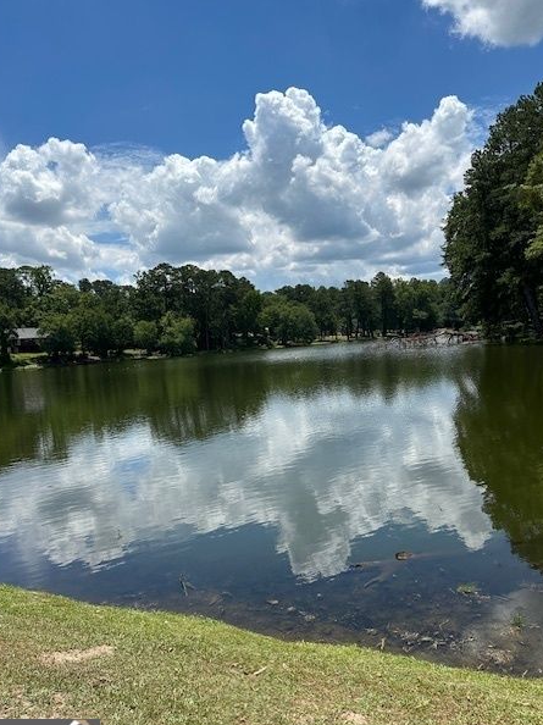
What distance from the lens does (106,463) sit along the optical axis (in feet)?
79.1

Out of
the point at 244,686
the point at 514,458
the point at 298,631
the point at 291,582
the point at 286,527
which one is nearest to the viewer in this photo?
the point at 244,686

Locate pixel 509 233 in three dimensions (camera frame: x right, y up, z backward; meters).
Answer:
(25.34, 13.68, -60.34)

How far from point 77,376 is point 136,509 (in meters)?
65.1

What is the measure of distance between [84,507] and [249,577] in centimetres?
833

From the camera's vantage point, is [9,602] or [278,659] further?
[9,602]

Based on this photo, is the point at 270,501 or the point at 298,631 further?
the point at 270,501

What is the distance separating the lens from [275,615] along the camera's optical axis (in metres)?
10.3

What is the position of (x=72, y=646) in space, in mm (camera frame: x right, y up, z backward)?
(-2606, -3721, -7420)

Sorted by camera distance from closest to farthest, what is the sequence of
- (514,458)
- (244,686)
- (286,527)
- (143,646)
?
(244,686) < (143,646) < (286,527) < (514,458)

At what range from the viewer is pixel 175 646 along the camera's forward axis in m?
7.60

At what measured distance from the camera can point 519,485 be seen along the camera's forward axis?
16414mm

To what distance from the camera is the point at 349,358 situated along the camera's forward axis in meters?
78.4

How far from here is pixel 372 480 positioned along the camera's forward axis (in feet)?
59.4

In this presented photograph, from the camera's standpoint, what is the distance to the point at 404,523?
14.3 m

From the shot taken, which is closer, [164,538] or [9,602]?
[9,602]

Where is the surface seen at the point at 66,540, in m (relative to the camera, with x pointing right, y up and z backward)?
(-5.62, -4.88, -15.56)

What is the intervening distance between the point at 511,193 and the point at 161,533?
5214 centimetres

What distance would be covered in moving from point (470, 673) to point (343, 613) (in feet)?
10.2

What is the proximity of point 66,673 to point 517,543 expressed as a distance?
991cm

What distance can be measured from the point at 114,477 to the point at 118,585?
9.55 metres

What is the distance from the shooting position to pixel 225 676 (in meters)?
6.57

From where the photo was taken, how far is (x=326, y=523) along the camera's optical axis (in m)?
14.8
